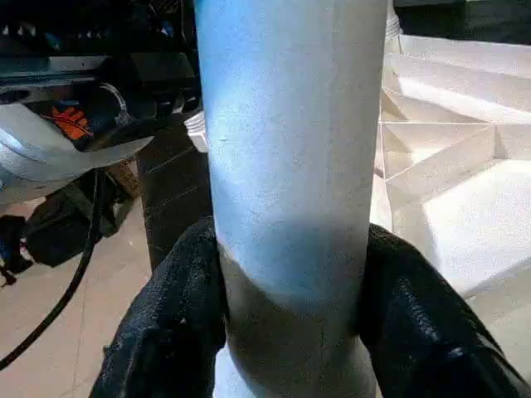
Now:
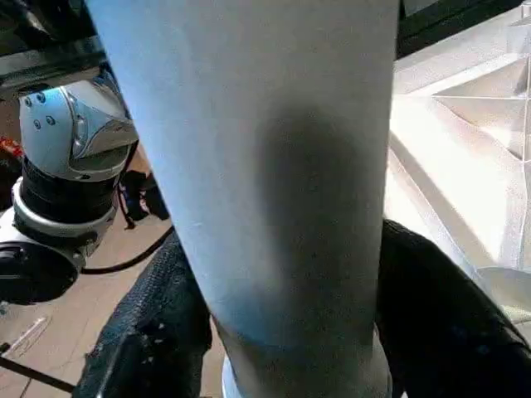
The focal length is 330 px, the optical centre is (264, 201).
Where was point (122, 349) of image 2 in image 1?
on the gripper
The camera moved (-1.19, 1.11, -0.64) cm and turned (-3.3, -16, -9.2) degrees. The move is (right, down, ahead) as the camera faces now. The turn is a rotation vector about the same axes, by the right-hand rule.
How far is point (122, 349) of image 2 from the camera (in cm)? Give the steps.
Same point in image 1: it moves with the camera, so can't triangulate
Estimated depth: about 6.1 cm
